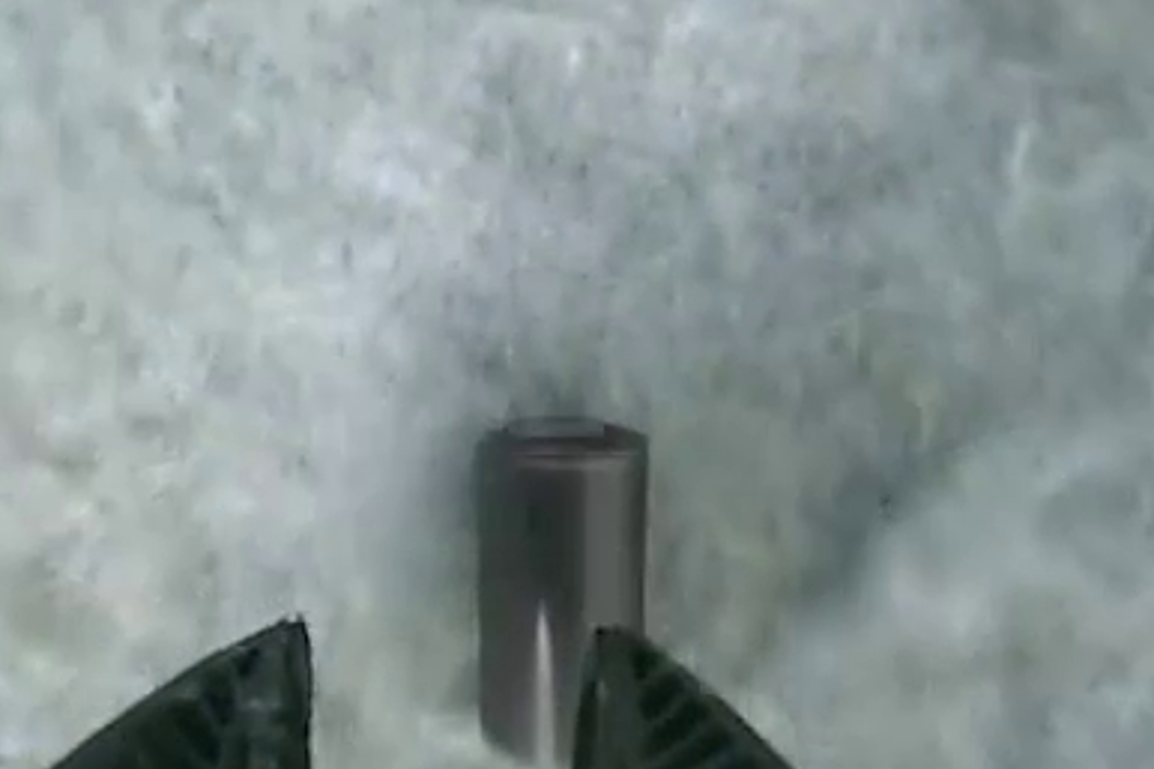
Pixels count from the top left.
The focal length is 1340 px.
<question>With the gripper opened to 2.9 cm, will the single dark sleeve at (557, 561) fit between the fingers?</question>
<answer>yes</answer>
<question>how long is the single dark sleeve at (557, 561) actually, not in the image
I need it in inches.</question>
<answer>~1.5 in</answer>
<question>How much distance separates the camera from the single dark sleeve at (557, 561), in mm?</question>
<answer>~143 mm</answer>
